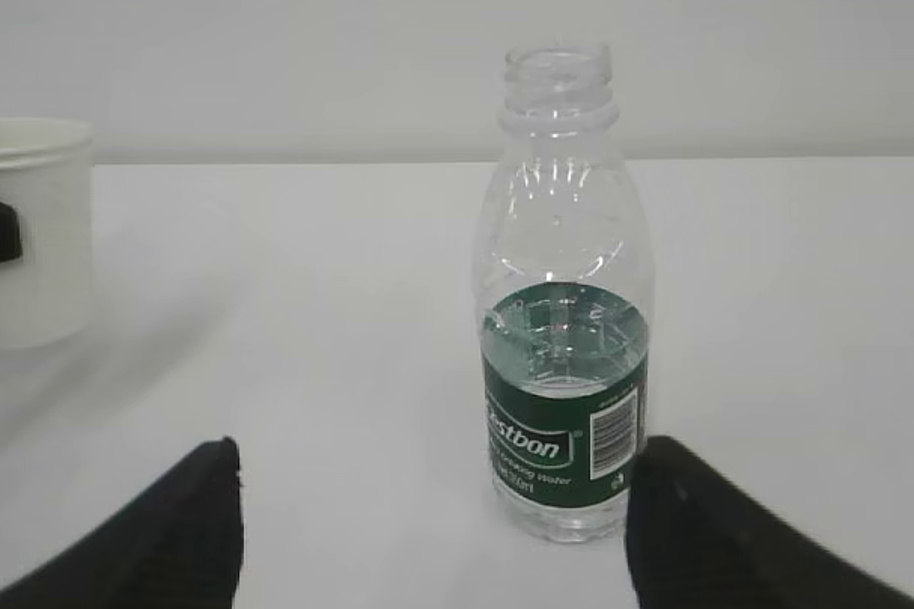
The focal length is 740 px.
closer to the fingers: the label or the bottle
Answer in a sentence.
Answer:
Of the label and the bottle, the manipulator's fingertips sit nearer to the bottle.
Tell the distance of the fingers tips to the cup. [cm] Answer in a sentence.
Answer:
The straight-line distance between the gripper tips and the cup is 24.6 cm.
